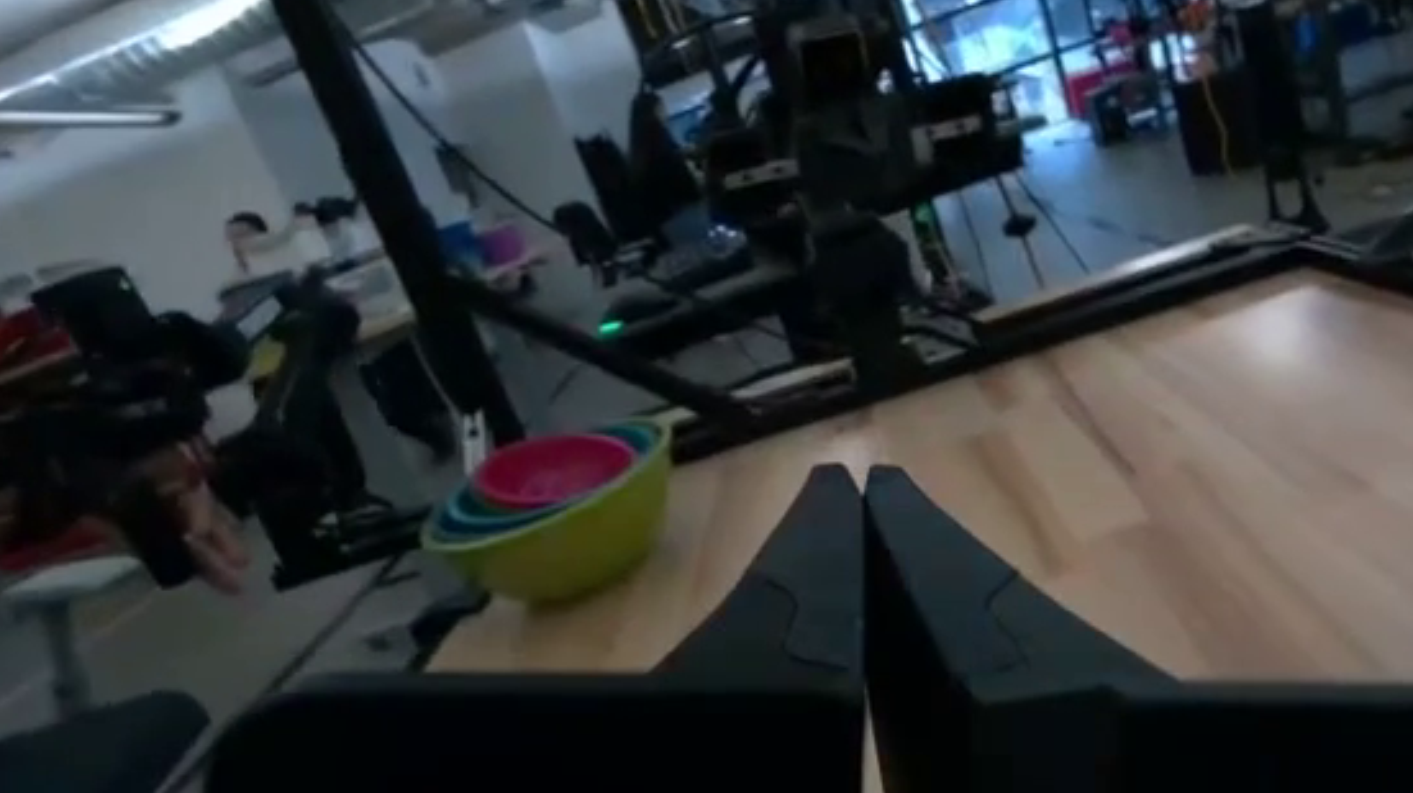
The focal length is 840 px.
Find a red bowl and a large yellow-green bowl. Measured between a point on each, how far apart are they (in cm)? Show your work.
Red bowl: pixel (542, 470), depth ≈ 61.6 cm
Large yellow-green bowl: pixel (557, 558), depth ≈ 53.4 cm
Difference across the image ≈ 5.5 cm
Depth difference = 61.6 - 53.4 = 8.2 cm
Straight-line distance = √(difference across the image² + depth difference²) = √(5.5² + 8.2²) = 9.9 cm
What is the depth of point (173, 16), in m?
4.126
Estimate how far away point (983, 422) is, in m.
0.632
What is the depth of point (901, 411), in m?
0.706
